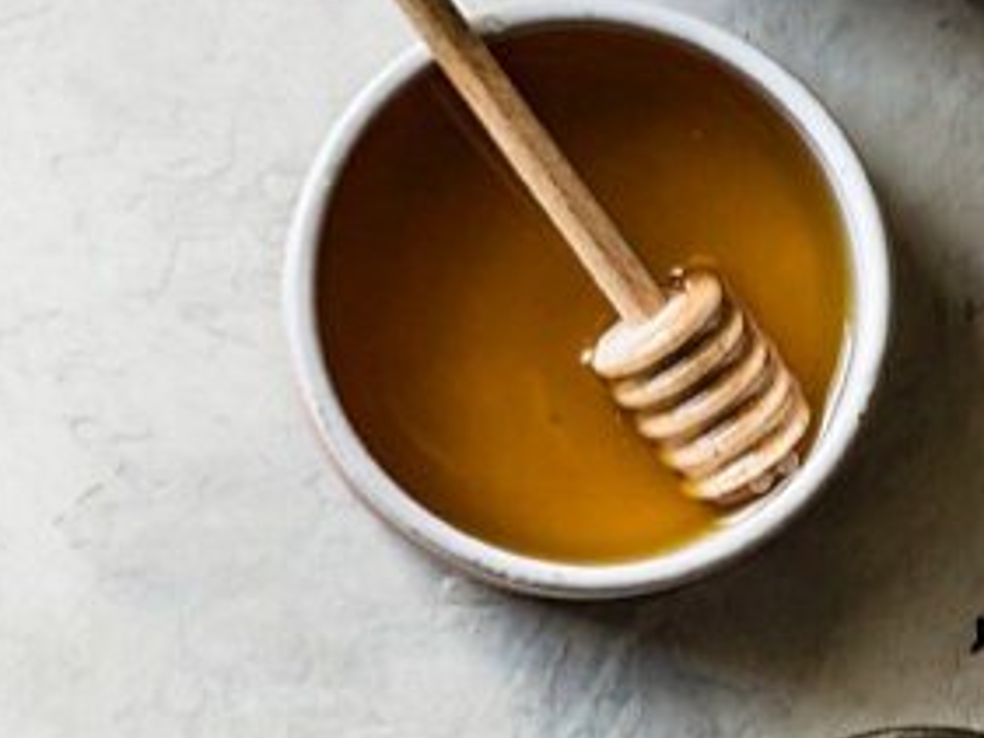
If I'm looking through this camera, how far away is the bowl of honey at x=520, y=313?
Answer:
0.779m
The wooden honey dipper is how far from the camera?
Answer:
0.756m
what depth is the point at x=663, y=732 at
Answer:
0.783m
